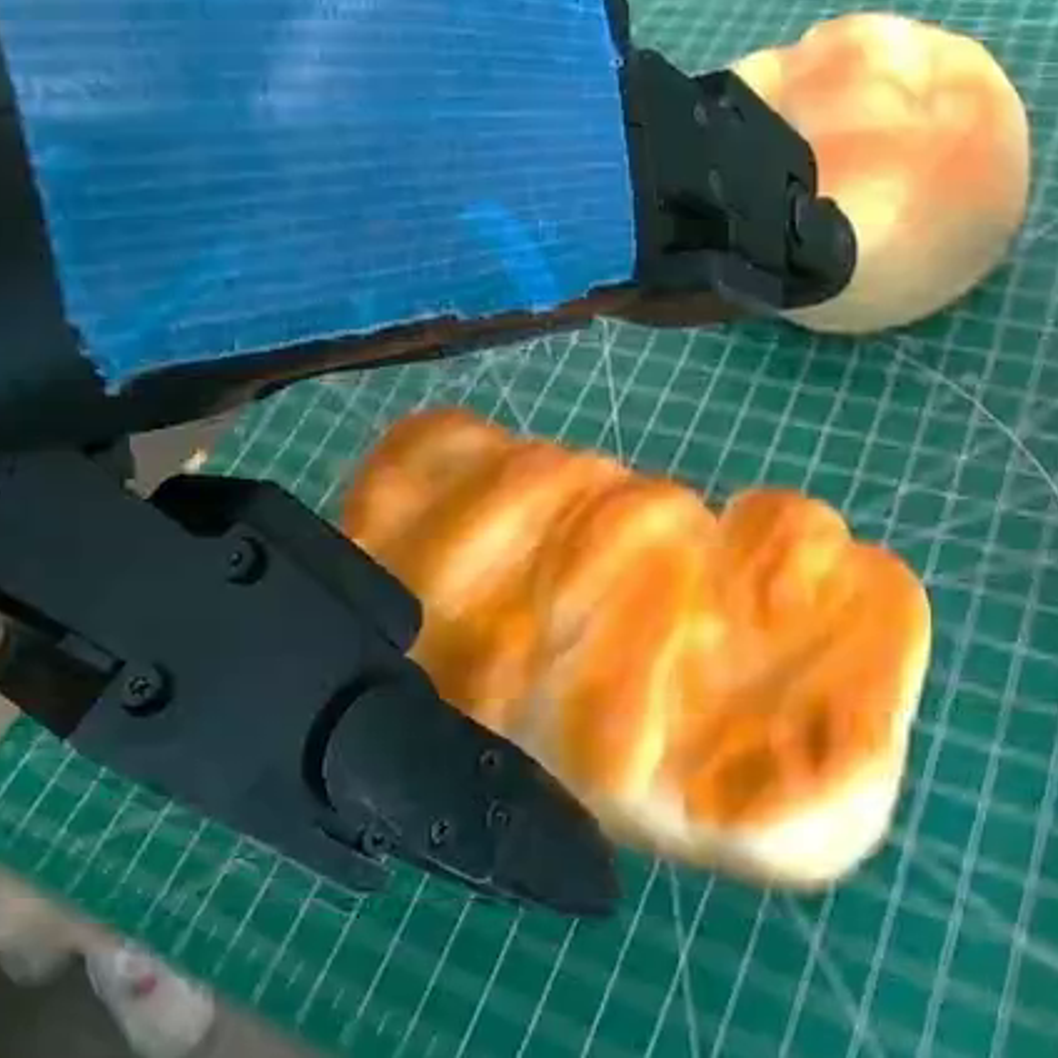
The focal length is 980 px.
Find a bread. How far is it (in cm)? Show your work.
Pixel: (907, 111)
Endpoints: (864, 14), (927, 314)
Size in the image = sqrt((927 - 864)^2 + (314 - 14)^2) = 307 px
Real size ≈ 6.6 cm
Depth = focal length * real size / size in the image = 980 * 6.6 / 307 = 21.1 cm
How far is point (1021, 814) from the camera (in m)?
0.16
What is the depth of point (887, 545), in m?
0.19
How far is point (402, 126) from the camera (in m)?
0.07
